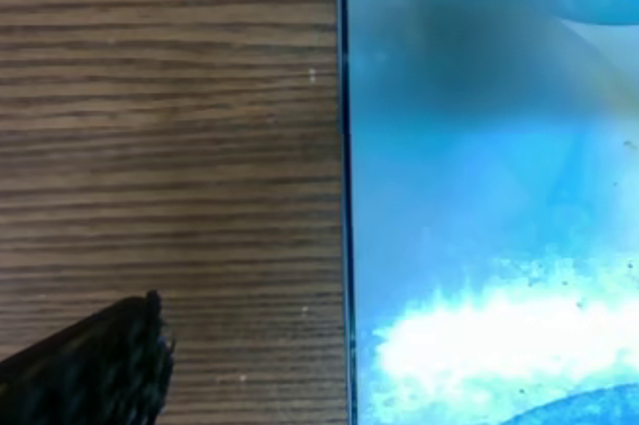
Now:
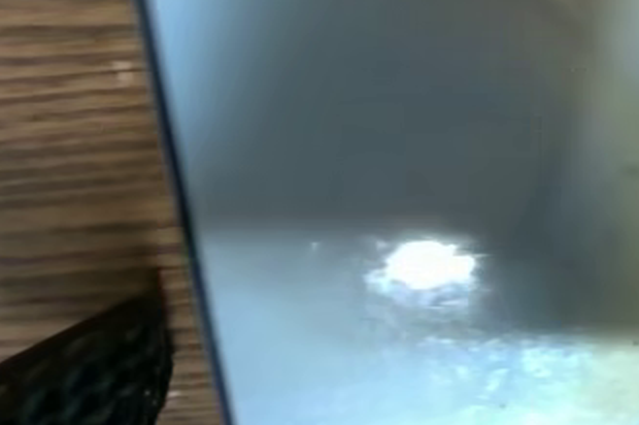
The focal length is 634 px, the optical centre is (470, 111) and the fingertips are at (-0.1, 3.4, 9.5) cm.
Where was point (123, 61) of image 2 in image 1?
[313, 68]
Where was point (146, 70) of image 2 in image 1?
[328, 75]
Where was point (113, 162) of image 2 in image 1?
[294, 134]
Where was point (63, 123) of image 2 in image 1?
[267, 107]
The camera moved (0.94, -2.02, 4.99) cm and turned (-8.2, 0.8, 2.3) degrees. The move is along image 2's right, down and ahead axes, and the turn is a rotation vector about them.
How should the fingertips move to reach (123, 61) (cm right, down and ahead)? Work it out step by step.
Match in image 1: (313, 68)
Lens distortion: small
Without the rotation = (313, 68) rotated by (8.2, -0.8, -2.3) degrees = (297, -18)
Shift in x = 297 - 123 = 174 px
Pixels from centre = 297 - 470 = -173 px
Depth = (focal length * move right - pixels from centre * move ahead) / shift = (634 * 0.94 - (-173) * 4.99) / 174 = (595.96 - (-863.27)) / 174 = 1459.23 / 174 = 8.4 cm
Right of the camera = (x - centre x) * depth / focal length = (123 - 470) * 8.4 / 634 = -4.6 cm
Down from the camera = (y - centre y) * depth / focal length = (61 - 111) * 8.4 / 634 = -0.7 cm
Offset = (right, down, depth) - fingertips = (-4.6, -0.7, 8.4) - (-0.1, 3.4, 9.5) = (-4.5, -4.1, -1.1) cm
If I closed now, would that point be between the fingertips? no
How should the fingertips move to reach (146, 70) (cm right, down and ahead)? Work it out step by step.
Match in image 1: (328, 75)
Lens distortion: small
Without the rotation = (328, 75) rotated by (8.2, -0.8, -2.3) degrees = (313, -12)
Shift in x = 313 - 146 = 167 px
Pixels from centre = 313 - 470 = -157 px
Depth = (focal length * move right - pixels from centre * move ahead) / shift = (634 * 0.94 - (-157) * 4.99) / 167 = (595.96 - (-783.43)) / 167 = 1379.39 / 167 = 8.3 cm
Right of the camera = (x - centre x) * depth / focal length = (146 - 470) * 8.3 / 634 = -4.2 cm
Down from the camera = (y - centre y) * depth / focal length = (70 - 111) * 8.3 / 634 = -0.5 cm
Offset = (right, down, depth) - fingertips = (-4.2, -0.5, 8.3) - (-0.1, 3.4, 9.5) = (-4.1, -3.9, -1.2) cm
If I closed now, would that point be between the fingertips? no
